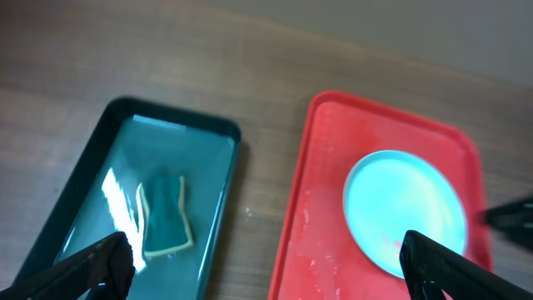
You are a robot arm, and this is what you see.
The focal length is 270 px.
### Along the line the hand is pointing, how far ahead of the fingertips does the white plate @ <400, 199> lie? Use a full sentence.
The forward distance from the fingertips along the gripper's axis to the white plate @ <400, 199> is 26.3 cm.

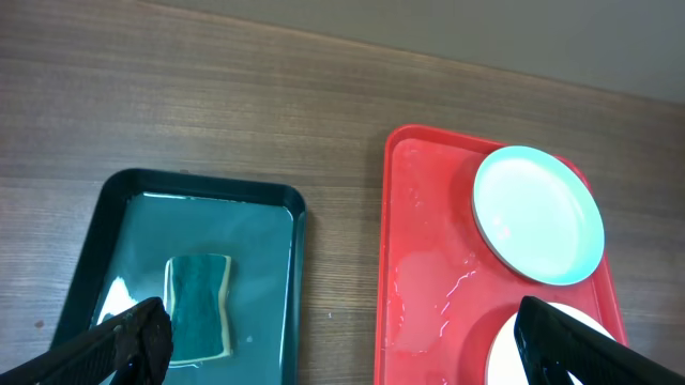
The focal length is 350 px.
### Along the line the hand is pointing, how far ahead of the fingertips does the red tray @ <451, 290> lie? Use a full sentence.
The forward distance from the fingertips along the gripper's axis to the red tray @ <451, 290> is 22.7 cm.

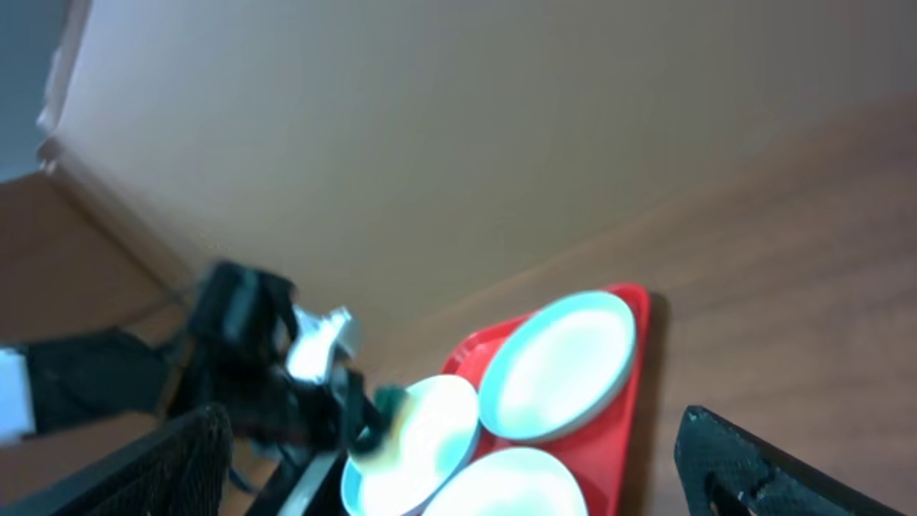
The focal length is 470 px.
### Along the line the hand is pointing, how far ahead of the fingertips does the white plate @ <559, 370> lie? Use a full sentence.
The forward distance from the fingertips along the gripper's axis to the white plate @ <559, 370> is 30.8 cm.

